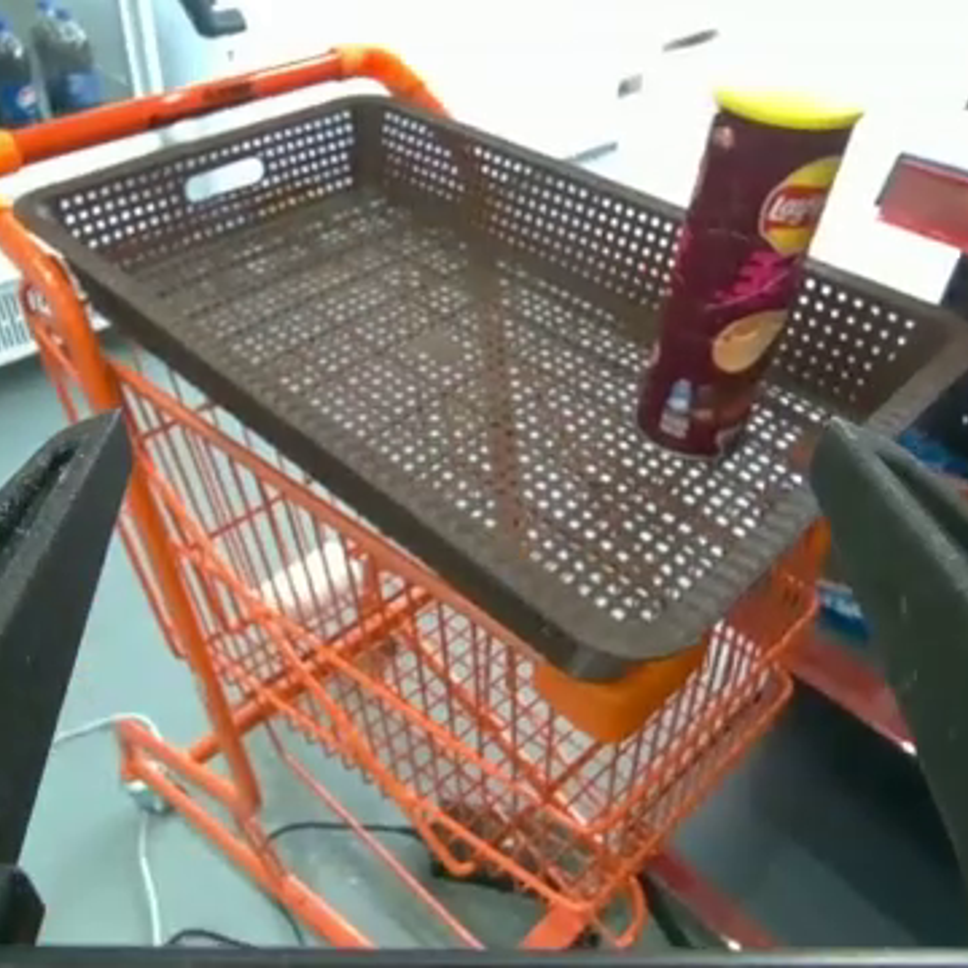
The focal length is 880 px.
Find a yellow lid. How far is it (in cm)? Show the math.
Position in the image: (786, 108)
Edge pixels: (715, 99), (856, 119)
Apparent span = √((856 − 715)² + (119 − 99)²) = 142 px
Real span ≈ 6.3 cm
Distance = focal length × real span ÷ apparent span = 880 × 6.3 ÷ 142 = 39.0 cm
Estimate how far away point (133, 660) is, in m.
1.36
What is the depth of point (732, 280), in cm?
45.4
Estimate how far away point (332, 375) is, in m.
0.60
